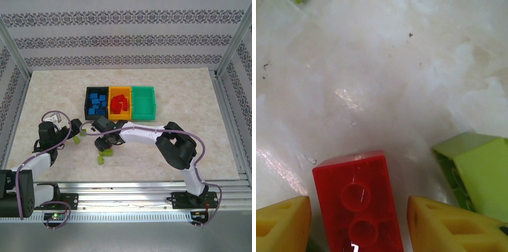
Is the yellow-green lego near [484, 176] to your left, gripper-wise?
No.

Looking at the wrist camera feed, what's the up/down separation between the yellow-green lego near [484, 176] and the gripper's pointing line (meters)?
Up 0.025 m.

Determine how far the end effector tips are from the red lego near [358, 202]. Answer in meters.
About 0.005 m.

